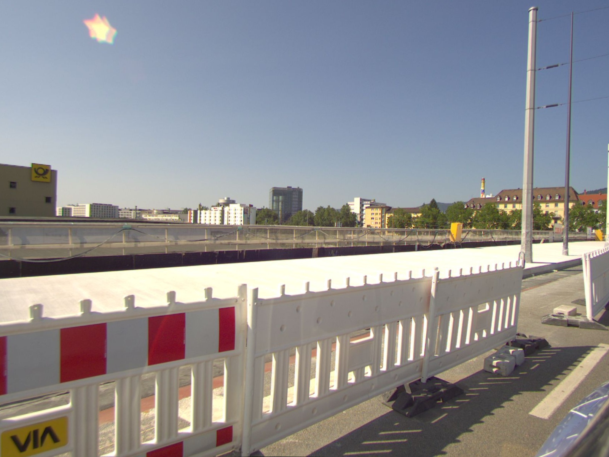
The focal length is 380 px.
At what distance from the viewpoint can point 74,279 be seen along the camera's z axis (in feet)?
24.5

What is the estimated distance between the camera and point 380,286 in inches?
323

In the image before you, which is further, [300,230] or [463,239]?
[463,239]

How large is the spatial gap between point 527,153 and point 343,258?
8.48 meters

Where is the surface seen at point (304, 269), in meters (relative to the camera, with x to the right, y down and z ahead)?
(-0.01, 1.07, 10.28)

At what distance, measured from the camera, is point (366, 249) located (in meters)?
16.9

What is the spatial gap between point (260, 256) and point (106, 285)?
615cm

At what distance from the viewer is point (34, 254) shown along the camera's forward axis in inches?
322

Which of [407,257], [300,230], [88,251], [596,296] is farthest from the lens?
[407,257]

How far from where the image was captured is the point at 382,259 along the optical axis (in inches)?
535

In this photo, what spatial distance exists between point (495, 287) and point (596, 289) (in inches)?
163

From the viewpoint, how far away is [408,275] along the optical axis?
10125mm

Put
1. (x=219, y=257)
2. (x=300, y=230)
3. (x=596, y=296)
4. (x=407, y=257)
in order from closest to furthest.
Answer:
(x=596, y=296) → (x=219, y=257) → (x=300, y=230) → (x=407, y=257)

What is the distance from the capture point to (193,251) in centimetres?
1099

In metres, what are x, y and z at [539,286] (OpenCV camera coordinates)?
(5.98, 1.44, 10.13)

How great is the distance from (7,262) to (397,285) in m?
8.55

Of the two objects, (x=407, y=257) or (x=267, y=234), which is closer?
(x=267, y=234)

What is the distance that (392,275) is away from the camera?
9972 millimetres

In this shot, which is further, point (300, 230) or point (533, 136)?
point (533, 136)

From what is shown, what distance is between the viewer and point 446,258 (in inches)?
609

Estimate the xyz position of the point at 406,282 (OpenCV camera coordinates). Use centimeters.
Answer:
(236, 121, 897)

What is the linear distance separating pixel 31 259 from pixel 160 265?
10.00ft

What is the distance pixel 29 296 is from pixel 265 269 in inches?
212
